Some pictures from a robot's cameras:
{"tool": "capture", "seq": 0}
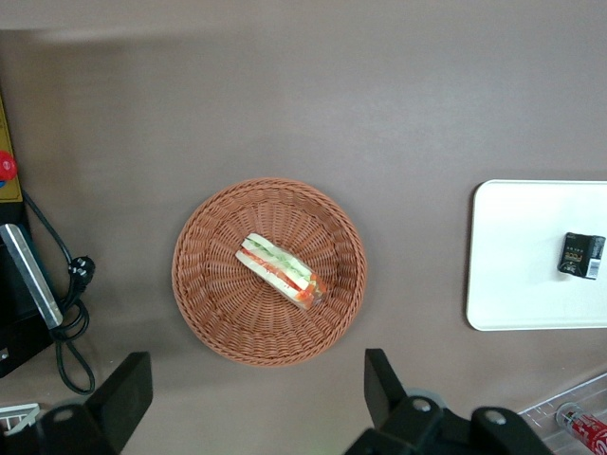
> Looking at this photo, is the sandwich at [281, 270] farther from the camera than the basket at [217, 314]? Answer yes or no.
no
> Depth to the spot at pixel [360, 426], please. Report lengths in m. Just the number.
0.662
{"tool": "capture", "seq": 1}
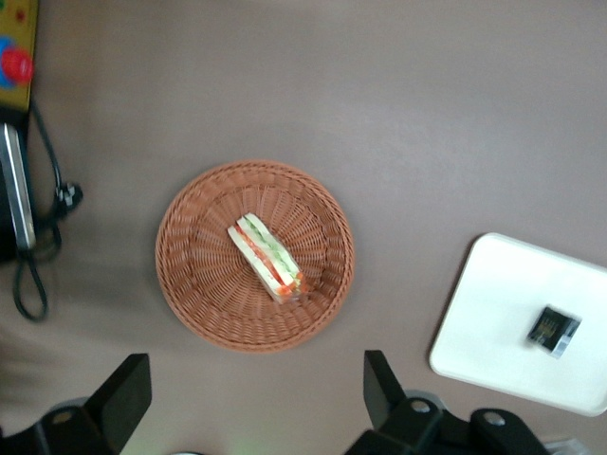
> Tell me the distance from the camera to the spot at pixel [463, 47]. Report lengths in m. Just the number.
0.574
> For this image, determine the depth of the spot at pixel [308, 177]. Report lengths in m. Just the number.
0.535
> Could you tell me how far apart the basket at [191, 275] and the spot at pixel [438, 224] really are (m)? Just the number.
0.415
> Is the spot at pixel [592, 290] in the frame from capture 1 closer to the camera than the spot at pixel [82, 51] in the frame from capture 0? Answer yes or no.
no
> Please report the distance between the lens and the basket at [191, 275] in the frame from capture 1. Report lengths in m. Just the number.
0.582
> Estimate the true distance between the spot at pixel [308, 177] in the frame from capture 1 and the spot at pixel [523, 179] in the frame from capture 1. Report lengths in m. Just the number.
0.372
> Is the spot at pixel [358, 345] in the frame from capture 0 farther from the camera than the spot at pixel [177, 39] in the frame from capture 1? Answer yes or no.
yes
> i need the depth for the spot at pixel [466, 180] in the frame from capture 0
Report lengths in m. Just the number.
0.622
